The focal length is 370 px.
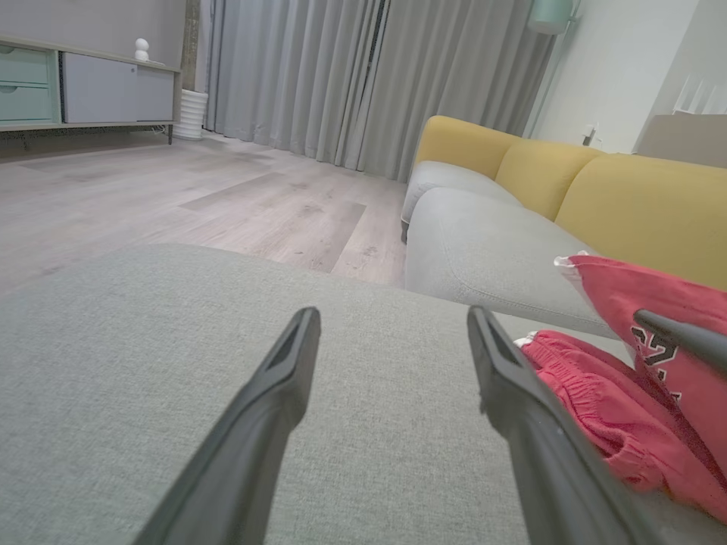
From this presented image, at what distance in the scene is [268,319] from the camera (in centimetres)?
32.9

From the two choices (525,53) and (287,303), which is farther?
(525,53)

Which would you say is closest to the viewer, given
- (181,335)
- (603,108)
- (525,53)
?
(181,335)

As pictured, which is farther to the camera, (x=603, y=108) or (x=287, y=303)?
(x=603, y=108)

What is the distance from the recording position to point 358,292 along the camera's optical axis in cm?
42.7

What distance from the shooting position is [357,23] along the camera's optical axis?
3217mm

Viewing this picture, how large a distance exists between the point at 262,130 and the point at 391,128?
3.976 ft

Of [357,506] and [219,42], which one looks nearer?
[357,506]

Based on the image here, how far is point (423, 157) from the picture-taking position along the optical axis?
2.79 metres

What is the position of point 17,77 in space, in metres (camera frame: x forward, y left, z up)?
(1.545, 1.397, 0.788)

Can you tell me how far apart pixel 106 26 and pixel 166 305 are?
2846 mm

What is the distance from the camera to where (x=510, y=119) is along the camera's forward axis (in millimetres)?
3355

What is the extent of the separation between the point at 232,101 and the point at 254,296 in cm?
370.5

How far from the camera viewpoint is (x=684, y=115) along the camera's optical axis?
1373mm

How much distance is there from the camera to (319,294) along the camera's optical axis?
399 millimetres

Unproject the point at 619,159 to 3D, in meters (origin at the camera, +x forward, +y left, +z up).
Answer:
(1.317, -0.951, 0.424)

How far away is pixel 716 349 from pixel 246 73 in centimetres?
392.8

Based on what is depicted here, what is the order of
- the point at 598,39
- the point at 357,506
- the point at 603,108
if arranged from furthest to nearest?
the point at 598,39, the point at 603,108, the point at 357,506

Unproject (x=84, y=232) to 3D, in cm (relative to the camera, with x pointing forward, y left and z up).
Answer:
(122.1, 88.2, 12.5)

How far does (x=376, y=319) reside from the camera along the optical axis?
36.6cm

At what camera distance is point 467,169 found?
254.1 cm

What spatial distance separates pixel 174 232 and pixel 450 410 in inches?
53.59

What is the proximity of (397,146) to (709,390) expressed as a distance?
3.56 m
